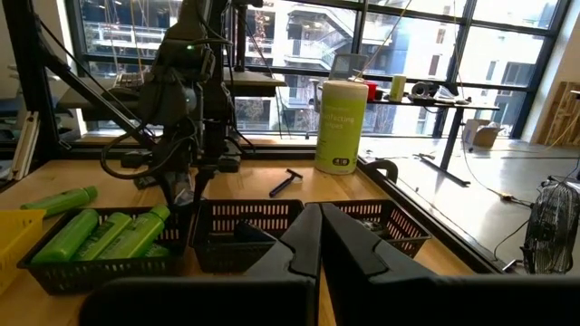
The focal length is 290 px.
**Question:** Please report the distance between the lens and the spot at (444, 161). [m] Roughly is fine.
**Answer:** 3.2 m

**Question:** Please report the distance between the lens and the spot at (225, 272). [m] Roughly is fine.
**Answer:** 0.4 m

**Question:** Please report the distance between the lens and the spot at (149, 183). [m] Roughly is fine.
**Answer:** 0.6 m

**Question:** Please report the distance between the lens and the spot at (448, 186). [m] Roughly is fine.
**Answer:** 2.9 m

